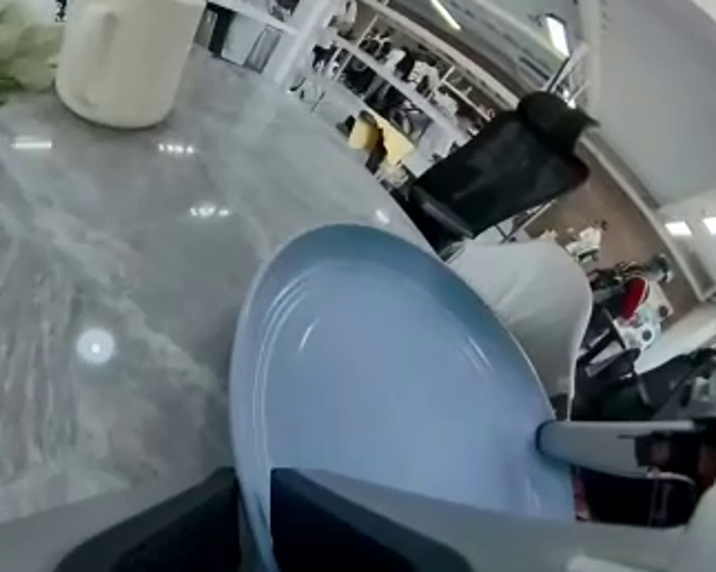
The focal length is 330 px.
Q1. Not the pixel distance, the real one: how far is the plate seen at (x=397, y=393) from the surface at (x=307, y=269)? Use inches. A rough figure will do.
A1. 3 in

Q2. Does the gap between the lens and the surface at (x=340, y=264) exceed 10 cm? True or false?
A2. true

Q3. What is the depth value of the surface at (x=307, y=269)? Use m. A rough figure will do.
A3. 0.16 m

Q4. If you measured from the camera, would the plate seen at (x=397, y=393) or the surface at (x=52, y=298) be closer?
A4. the surface at (x=52, y=298)

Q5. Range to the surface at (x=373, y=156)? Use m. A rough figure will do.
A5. 1.34 m

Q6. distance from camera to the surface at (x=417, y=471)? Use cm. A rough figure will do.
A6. 17 cm

